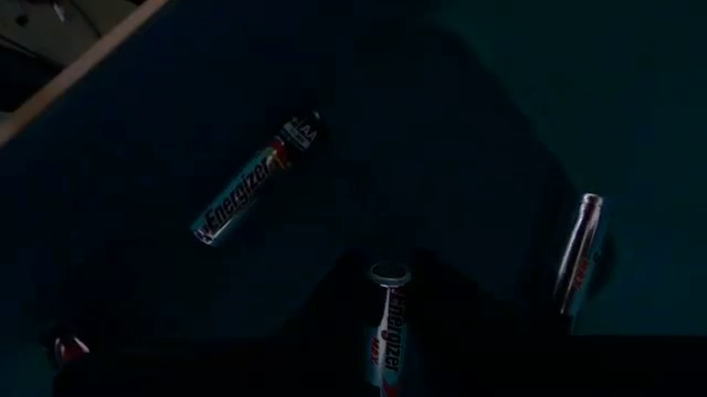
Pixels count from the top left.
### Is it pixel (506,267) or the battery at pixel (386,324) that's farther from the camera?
pixel (506,267)

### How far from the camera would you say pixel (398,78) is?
4.4 inches

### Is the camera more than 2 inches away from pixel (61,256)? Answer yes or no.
yes

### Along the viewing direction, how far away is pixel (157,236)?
4.4 inches

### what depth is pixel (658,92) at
4.3 inches

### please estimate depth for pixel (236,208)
4.2 inches

